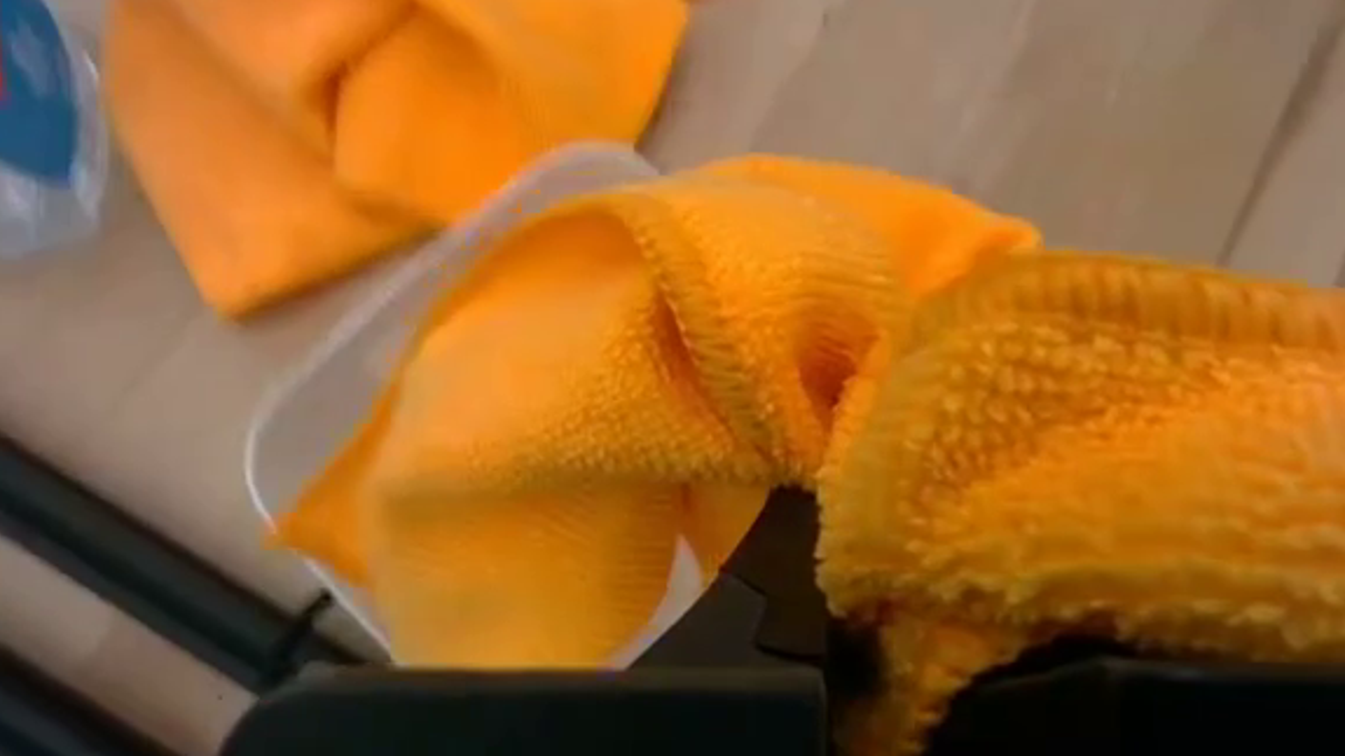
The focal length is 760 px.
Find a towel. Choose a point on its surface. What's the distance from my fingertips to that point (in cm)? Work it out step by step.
Where the fingertips would meet: at (822, 513), depth ≈ 11.0 cm
Towel: at (342, 83), depth ≈ 26.6 cm
Ahead = object depth - fingertip depth = 26.6 - 11.0 = 15.6 cm
Right of the fingertips ≈ -15.5 cm
Down from the fingertips ≈ -12.4 cm
Distance = sqrt(ahead^2 + right^2 + down^2) = sqrt(15.6^2 + (-15.5)^2 + (-12.4)^2) = 25.2 cm
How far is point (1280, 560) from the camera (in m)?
0.058
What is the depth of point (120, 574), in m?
0.251
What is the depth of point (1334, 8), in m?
0.352
